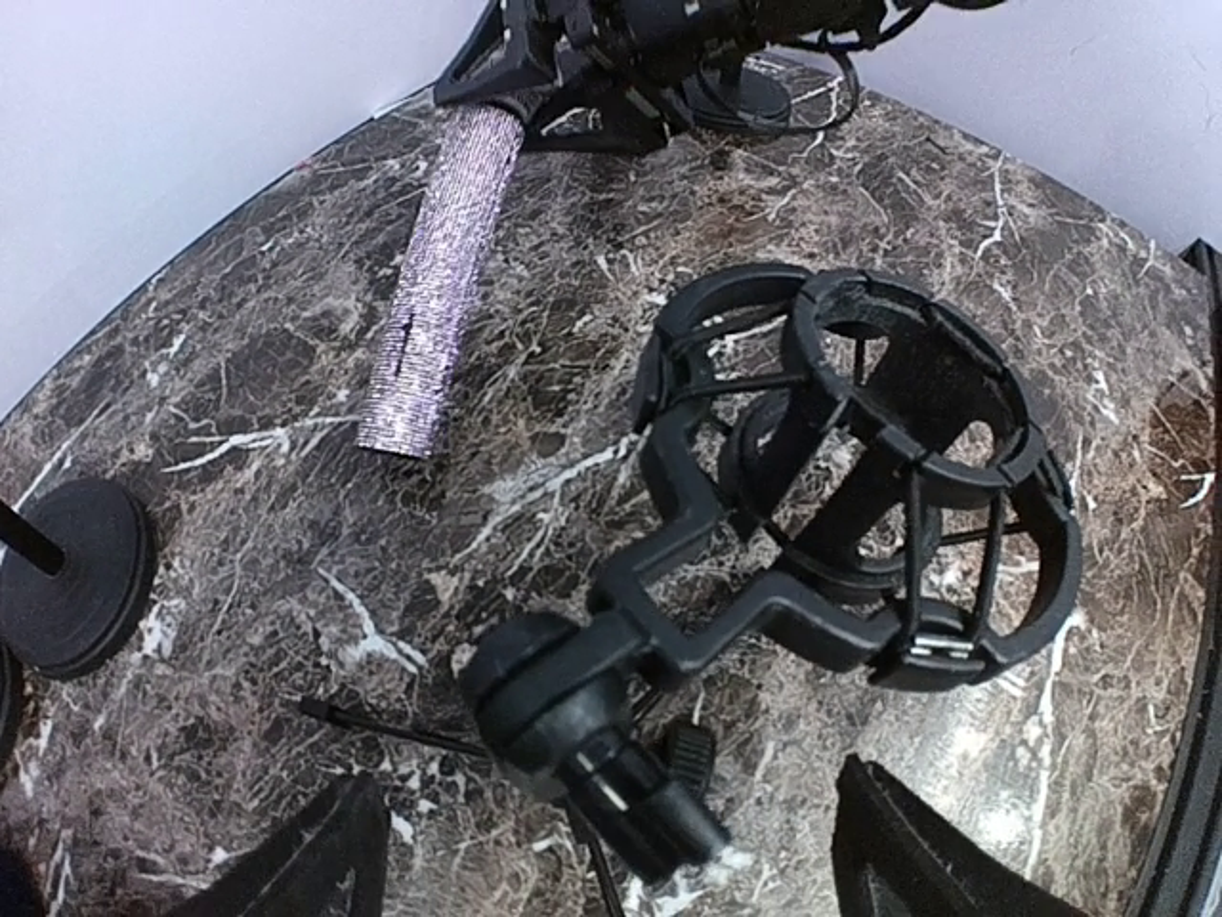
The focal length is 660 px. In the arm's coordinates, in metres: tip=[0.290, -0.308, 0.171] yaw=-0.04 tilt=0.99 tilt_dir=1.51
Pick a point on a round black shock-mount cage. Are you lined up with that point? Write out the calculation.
Round black shock-mount cage: pixel (669, 459)
Where the gripper would land if lowered vertically: (611, 808)
Offset right in the image ≈ 0.009 m
Offset up in the image ≈ 0.048 m
Image right, in the arm's axes = (cos(yaw), sin(yaw)) = (cos(-0.04), sin(-0.04)) = (0.999, -0.040)
Image up, in the arm's axes = (-sin(yaw), cos(yaw)) = (0.040, 0.999)
Move = offset right × image right + offset up × image up = 0.009 × (0.999, -0.040) + 0.048 × (0.040, 0.999) = (0.011, 0.048) m
Target = tip + move = (0.290, -0.308) + (0.011, 0.048) = (0.301, -0.260) m
Distance to move = √(0.011² + 0.048²) = 0.049 m
Lined up (within 0.02 m)? 0.049 ≥ 0.02, so no
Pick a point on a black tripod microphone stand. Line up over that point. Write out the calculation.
Black tripod microphone stand: pixel (573, 711)
Where the gripper would land if lowered vertically: (611, 808)
Offset right in the image ≈ -0.005 m
Offset up in the image ≈ 0.010 m
Image right, in the arm's axes = (cos(yaw), sin(yaw)) = (cos(-0.04), sin(-0.04)) = (0.999, -0.040)
Image up, in the arm's axes = (-sin(yaw), cos(yaw)) = (0.040, 0.999)
Move = offset right × image right + offset up × image up = -0.005 × (0.999, -0.040) + 0.010 × (0.040, 0.999) = (-0.005, 0.010) m
Target = tip + move = (0.290, -0.308) + (-0.005, 0.010) = (0.285, -0.298) m
Distance to move = √((-0.005)² + 0.010²) = 0.011 m
Lined up before moving (within 0.02 m)? 0.011 < 0.02, so yes
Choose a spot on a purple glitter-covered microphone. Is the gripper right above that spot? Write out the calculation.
Purple glitter-covered microphone: pixel (436, 287)
Where the gripper would land if lowered vertically: (611, 808)
Offset right in the image ≈ -0.073 m
Offset up in the image ≈ 0.219 m
Image right, in the arm's axes = (cos(yaw), sin(yaw)) = (cos(-0.04), sin(-0.04)) = (0.999, -0.040)
Image up, in the arm's axes = (-sin(yaw), cos(yaw)) = (0.040, 0.999)
Move = offset right × image right + offset up × image up = -0.073 × (0.999, -0.040) + 0.219 × (0.040, 0.999) = (-0.064, 0.222) m
Target = tip + move = (0.290, -0.308) + (-0.064, 0.222) = (0.226, -0.086) m
Distance to move = √((-0.064)² + 0.222²) = 0.231 m
Lined up (within 0.02 m)? 0.231 ≥ 0.02, so no
